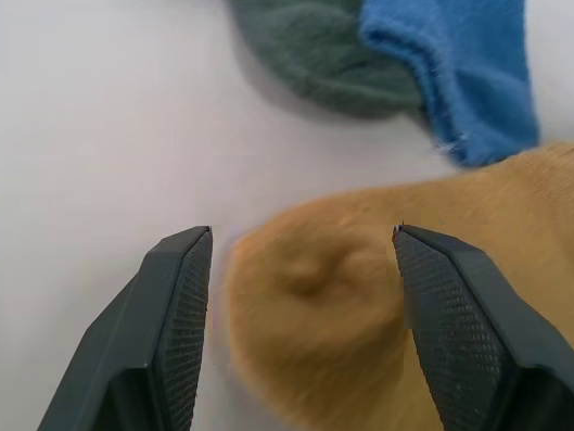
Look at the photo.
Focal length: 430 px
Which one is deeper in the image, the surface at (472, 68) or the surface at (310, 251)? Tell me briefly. The surface at (472, 68) sits farther back.
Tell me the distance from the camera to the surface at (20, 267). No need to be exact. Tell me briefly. The depth is 10 cm.
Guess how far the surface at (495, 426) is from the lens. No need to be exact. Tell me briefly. The surface at (495, 426) sits about 6 cm away.
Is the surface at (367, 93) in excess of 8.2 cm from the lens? yep
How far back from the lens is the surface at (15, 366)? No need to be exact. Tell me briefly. 9 cm from the camera.
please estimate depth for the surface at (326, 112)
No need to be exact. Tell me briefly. About 17 cm.
